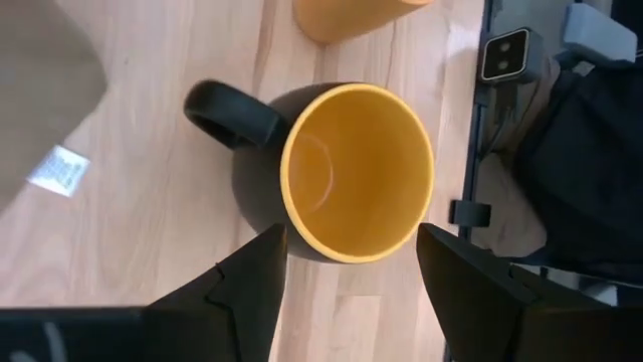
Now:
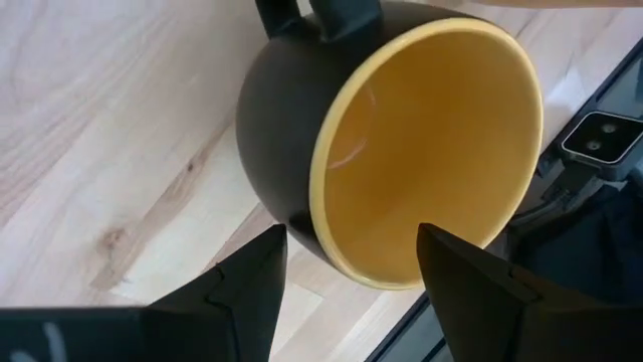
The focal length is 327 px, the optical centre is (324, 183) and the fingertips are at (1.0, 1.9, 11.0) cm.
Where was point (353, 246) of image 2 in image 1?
[360, 246]
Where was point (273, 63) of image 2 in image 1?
[241, 164]
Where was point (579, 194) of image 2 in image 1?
[517, 104]
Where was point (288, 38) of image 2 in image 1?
[244, 150]
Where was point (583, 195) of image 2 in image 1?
[520, 103]
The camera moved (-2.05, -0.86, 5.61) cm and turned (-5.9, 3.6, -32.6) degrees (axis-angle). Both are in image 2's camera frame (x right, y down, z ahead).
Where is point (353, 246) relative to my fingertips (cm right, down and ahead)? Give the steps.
In image 1: (360, 246)
Lens distortion: small
Without the rotation = (360, 246) rotated by (5.9, -3.6, 32.6) degrees = (310, 217)
Parallax in x = 310 - 353 = -43 px
Pixels from centre = 310 - 324 = -14 px
Depth = (focal length * move right - pixels from centre * move ahead) / parallax = (327 * (-2.05) - (-14) * 5.61) / (-43) = (-670.35 - (-78.54)) / (-43) = -591.81 / (-43) = 13.8 cm
Right of the camera = (x - centre x) * depth / focal length = (353 - 324) * 13.8 / 327 = 1.2 cm
Down from the camera = (y - centre y) * depth / focal length = (246 - 183) * 13.8 / 327 = 2.7 cm
Offset = (right, down, depth) - fingertips = (1.2, 2.7, 13.8) - (1.0, 1.9, 11.0) = (0.2, 0.8, 2.8) cm
Between the fingers? no
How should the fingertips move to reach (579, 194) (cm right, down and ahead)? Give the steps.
In image 1: (517, 104)
Lens distortion: small
Without the rotation = (517, 104) rotated by (5.9, -3.6, 32.6) degrees = (514, 182)
Parallax in x = 514 - 579 = -65 px
Pixels from centre = 514 - 324 = 190 px
Depth = (focal length * move right - pixels from centre * move ahead) / parallax = (327 * (-2.05) - 190 * 5.61) / (-65) = (-670.35 - 1065.9) / (-65) = -1736.25 / (-65) = 26.7 cm
Right of the camera ~ 21.1 cm
Down from the camera ~ 0.9 cm
Offset = (right, down, depth) - fingertips = (21.1, 0.9, 26.7) - (1.0, 1.9, 11.0) = (20.1, -1.0, 15.7) cm
Between the fingers? no
